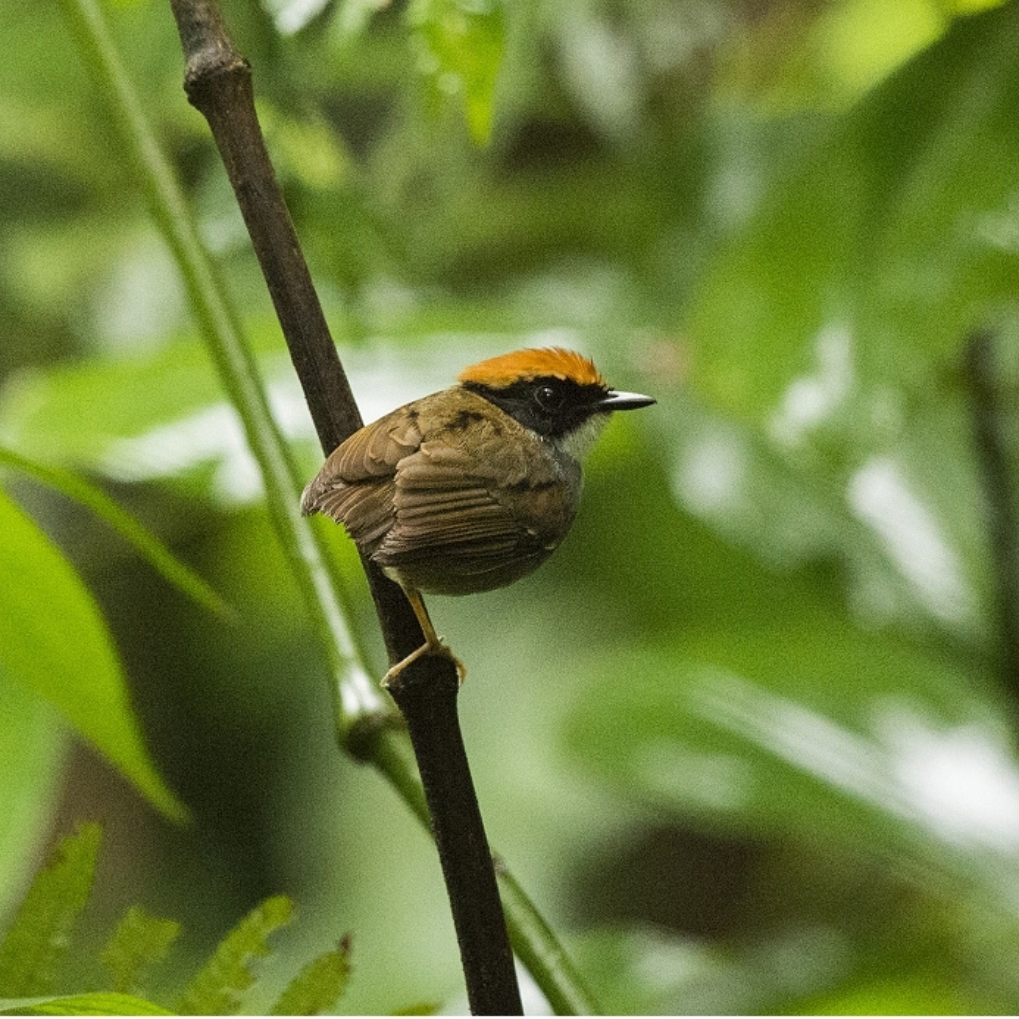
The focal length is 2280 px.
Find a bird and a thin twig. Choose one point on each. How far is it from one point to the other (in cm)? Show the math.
Bird: at (471, 475), depth ≈ 46.1 cm
Thin twig: at (337, 421), depth ≈ 43.5 cm
Gap in the image plane ≈ 2.7 cm
Depth gap = 46.1 - 43.5 = 2.6 cm
Straight-line distance = √(gap in the image plane² + depth gap²) = √(2.7² + 2.6²) = 3.7 cm
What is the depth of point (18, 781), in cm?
57.3
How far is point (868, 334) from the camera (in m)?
0.561
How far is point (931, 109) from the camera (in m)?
0.586
